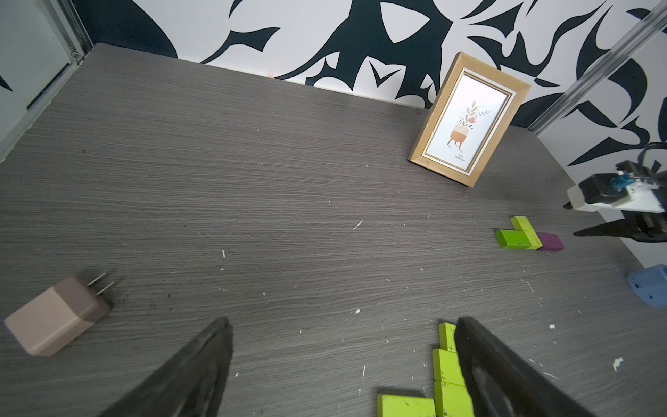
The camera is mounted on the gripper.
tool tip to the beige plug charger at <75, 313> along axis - 7.2 centimetres
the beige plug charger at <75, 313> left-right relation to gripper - Left
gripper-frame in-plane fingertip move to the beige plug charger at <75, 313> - 22.2 centimetres left, 7.9 centimetres down
